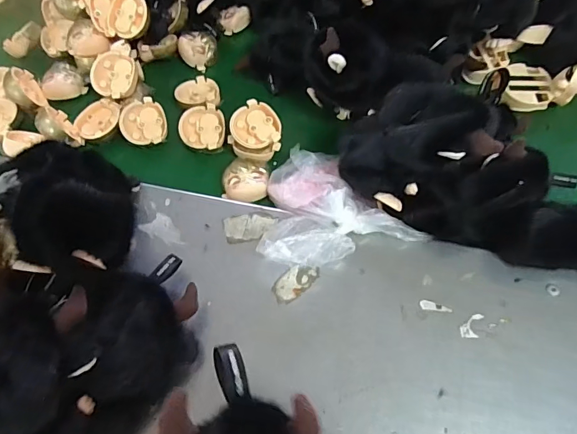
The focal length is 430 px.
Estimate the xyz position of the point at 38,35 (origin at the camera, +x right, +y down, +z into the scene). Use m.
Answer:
(-0.299, -0.216, 0.486)

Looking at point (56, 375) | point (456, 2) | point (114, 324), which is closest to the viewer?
point (56, 375)

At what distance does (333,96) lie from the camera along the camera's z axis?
409mm

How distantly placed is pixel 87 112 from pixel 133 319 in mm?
264

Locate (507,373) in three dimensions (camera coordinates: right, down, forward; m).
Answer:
(0.159, 0.113, 0.324)

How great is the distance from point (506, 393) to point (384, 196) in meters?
0.166

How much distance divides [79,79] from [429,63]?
0.374m

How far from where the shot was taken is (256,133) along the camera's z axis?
41.6 cm

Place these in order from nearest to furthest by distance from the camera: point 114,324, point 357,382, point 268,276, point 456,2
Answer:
point 114,324
point 357,382
point 268,276
point 456,2

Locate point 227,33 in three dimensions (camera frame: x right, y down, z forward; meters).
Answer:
(-0.076, -0.231, 0.523)

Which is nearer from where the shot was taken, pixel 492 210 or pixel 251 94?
pixel 492 210

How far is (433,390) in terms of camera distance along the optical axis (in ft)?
1.040

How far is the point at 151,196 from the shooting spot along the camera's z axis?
15.03 inches

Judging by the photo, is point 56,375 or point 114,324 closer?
point 56,375

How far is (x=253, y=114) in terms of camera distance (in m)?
0.421

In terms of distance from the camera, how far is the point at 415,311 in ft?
1.119

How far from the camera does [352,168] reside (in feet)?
1.196

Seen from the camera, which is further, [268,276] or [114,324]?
[268,276]

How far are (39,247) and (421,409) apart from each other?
28.4 cm

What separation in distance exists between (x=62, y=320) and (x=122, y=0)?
0.365m

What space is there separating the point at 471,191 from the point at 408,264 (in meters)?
0.076

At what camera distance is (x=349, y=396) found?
314 millimetres

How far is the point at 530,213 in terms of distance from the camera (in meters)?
0.330
